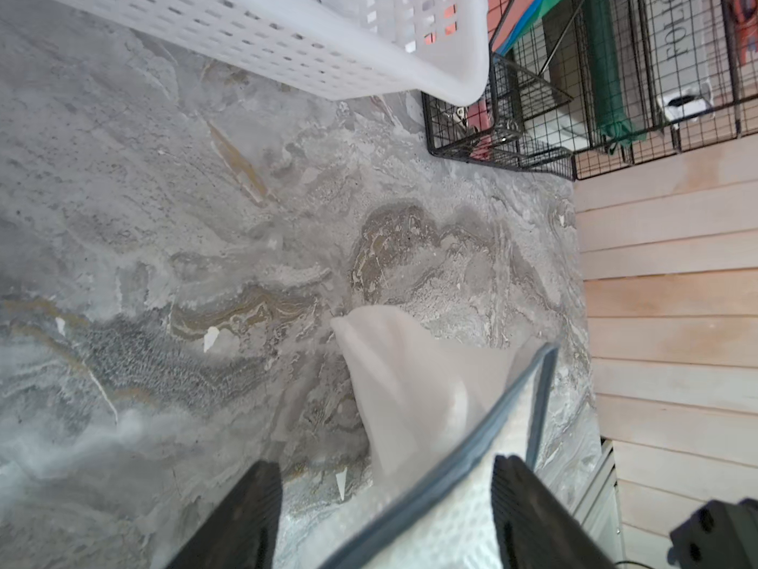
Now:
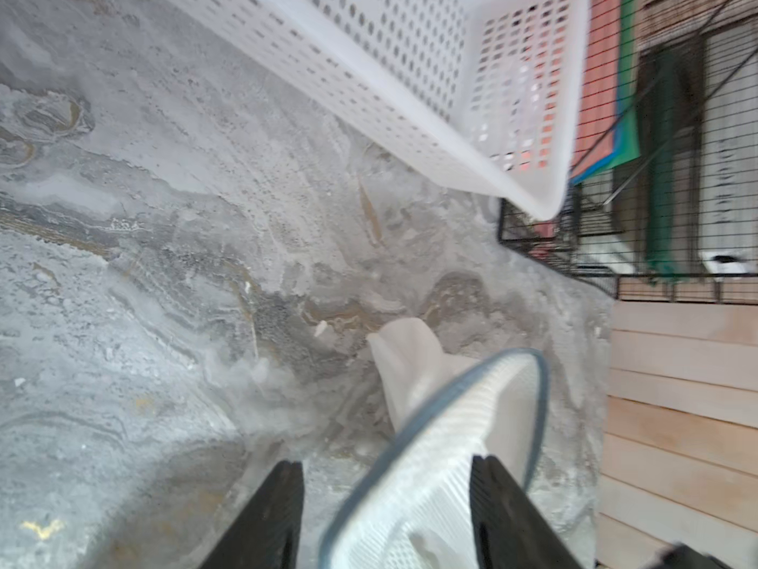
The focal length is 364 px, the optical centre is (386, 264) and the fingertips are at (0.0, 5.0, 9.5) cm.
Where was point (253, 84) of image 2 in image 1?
out of view
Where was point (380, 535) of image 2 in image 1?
out of view
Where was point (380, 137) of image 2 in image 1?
[222, 50]
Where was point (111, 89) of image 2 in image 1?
out of view
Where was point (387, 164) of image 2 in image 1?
[246, 87]
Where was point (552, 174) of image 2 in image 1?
[468, 39]
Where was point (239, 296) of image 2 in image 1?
[50, 343]
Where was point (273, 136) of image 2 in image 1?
[22, 84]
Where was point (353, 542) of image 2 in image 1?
out of view
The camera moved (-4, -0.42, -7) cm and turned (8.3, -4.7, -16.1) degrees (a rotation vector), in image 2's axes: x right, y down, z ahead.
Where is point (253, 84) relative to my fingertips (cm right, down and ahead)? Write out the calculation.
Same point in image 1: out of view, so can't triangulate
Depth ≈ 23.1 cm
Right of the camera ≈ -8.4 cm
Down from the camera ≈ -10.7 cm
From the fingertips = (right, down, depth) − fingertips = (-8.4, -10.7, 23.1) − (0.0, 5.0, 9.5) = (-8.4, -15.7, 13.6) cm
If I closed now, would that point be between the fingertips? no
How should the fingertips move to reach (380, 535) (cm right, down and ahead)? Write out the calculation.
Same point in image 1: out of view, so can't triangulate
Depth ≈ 15.2 cm
Right of the camera ≈ -0.2 cm
Down from the camera ≈ 10.6 cm
From the fingertips = (right, down, depth) − fingertips = (-0.2, 10.6, 15.2) − (0.0, 5.0, 9.5) = (-0.2, 5.6, 5.7) cm
If I closed now, would that point be between the fingertips? no
